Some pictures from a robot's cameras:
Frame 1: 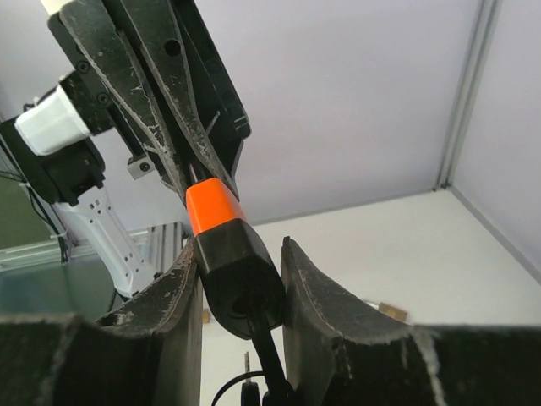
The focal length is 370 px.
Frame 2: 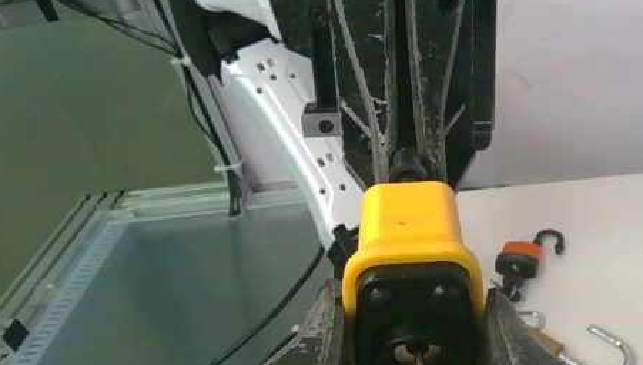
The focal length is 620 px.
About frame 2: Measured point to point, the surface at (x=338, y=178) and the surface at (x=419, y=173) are 373 millimeters apart.
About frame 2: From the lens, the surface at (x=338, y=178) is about 550 millimeters away.
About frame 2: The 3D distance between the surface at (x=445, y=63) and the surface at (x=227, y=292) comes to 607 millimeters.
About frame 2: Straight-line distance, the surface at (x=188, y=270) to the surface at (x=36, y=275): 225 millimeters.
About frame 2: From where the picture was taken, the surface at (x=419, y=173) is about 177 millimeters away.
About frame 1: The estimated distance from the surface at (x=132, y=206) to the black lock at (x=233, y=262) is 869 millimeters.
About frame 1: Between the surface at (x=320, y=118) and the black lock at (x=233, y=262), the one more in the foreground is the black lock at (x=233, y=262).
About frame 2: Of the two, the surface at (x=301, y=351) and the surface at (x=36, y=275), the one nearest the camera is the surface at (x=301, y=351).
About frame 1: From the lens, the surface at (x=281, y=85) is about 788 millimeters away.
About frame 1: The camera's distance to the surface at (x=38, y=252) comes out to 905 millimeters.
